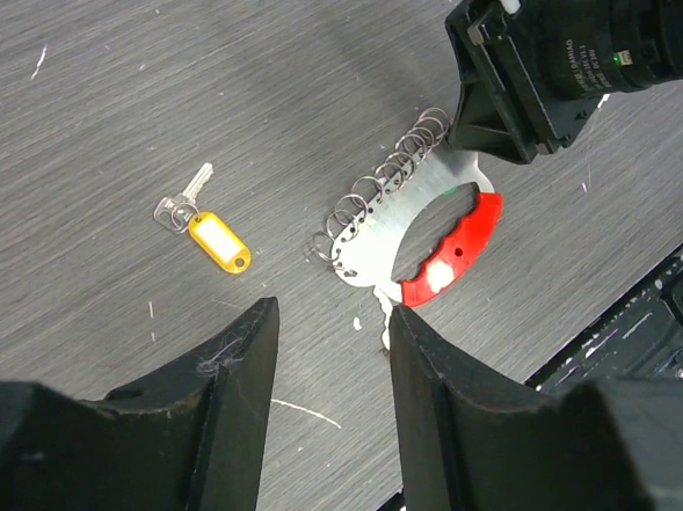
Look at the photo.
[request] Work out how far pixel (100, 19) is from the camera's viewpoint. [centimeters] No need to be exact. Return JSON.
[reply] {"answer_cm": 30}
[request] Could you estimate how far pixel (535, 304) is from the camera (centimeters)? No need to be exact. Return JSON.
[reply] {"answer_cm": 36}
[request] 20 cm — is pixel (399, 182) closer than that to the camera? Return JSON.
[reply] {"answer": false}
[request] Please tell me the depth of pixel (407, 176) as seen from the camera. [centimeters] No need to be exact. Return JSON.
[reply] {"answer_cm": 35}
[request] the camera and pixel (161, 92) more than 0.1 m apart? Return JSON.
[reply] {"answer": true}
